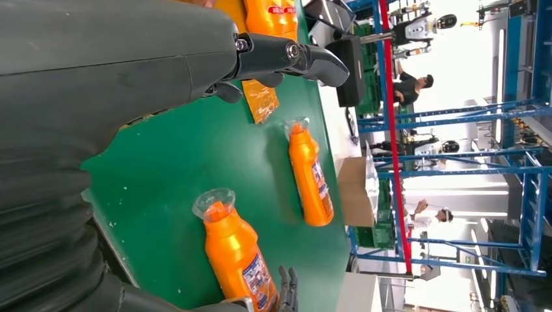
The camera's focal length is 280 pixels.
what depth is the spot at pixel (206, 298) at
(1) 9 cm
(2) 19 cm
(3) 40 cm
(3) 40 cm
